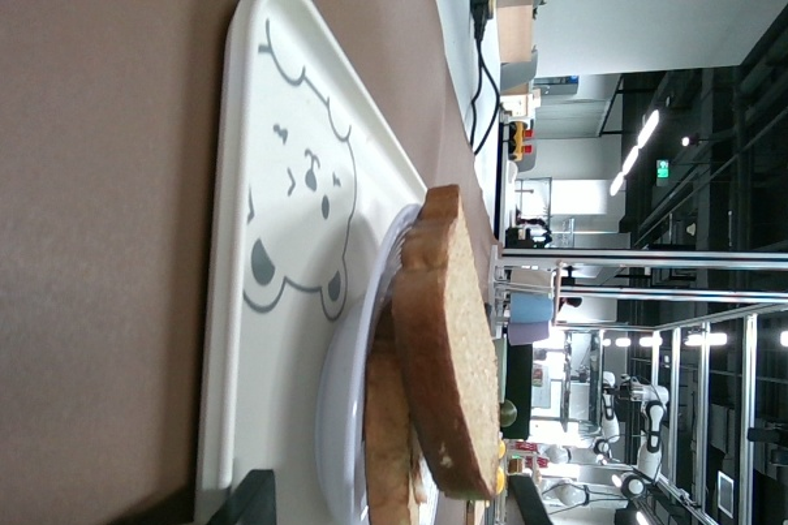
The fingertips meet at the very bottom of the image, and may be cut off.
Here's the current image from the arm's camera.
Give the straight-line distance between the bread located at x=392, y=459 and the tool tip. (Unit: cm) Return JSON.
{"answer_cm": 3.3}
How far is the plate located at x=348, y=504 in front of your fingers, counting only the direction they point (cm)? Return JSON.
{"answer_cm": 1.4}
Should the TCP slide left or right to align with the plate located at x=348, y=504? Return JSON.
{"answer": "left"}
